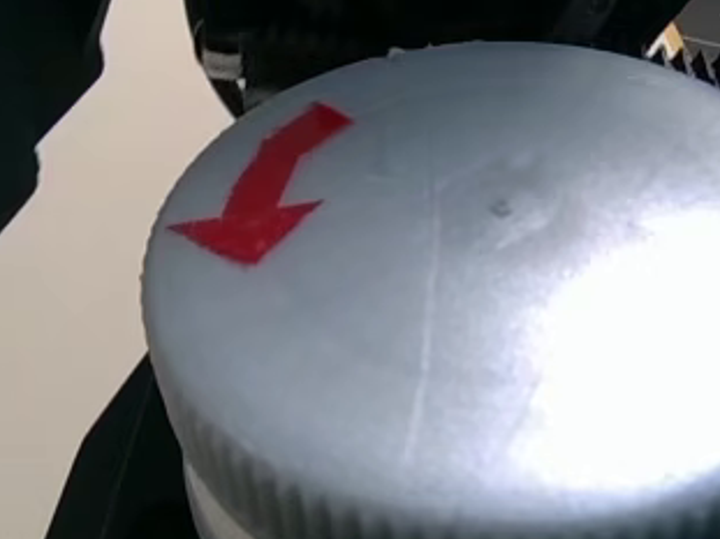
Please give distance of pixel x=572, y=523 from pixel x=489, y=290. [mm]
21 mm
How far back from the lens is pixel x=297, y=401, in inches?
2.9 in
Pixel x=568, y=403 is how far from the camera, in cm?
7.3 cm
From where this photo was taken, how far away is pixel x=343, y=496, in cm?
7.1 cm
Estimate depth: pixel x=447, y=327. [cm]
7.8 cm
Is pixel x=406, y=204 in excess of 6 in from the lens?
No
